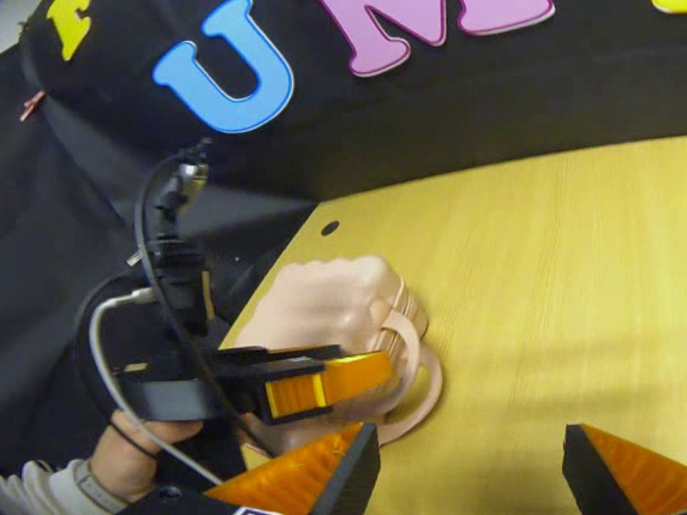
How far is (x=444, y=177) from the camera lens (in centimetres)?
80.4

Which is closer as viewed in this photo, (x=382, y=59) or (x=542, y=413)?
(x=542, y=413)

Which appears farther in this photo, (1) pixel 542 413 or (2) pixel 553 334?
(2) pixel 553 334

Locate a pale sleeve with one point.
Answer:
[42, 498]

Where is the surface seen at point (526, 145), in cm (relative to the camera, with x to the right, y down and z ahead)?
(32.4, -24.0, 62.2)

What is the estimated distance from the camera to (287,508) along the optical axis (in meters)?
0.091

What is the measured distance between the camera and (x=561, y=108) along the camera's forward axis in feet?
1.721

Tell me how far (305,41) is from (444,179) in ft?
1.464

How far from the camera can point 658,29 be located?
318mm

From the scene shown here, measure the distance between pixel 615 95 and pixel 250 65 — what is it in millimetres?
669

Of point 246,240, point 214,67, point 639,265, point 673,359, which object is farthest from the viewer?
point 246,240

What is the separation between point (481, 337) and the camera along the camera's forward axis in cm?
45.4

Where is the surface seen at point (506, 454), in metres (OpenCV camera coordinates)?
(0.152, 0.233, 0.321)

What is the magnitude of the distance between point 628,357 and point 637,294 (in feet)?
0.331

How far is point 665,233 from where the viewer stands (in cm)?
38.9

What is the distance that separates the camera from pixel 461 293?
53.4 cm

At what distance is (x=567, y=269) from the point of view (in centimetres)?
45.4

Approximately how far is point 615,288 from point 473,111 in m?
0.420

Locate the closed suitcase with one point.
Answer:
[330,300]
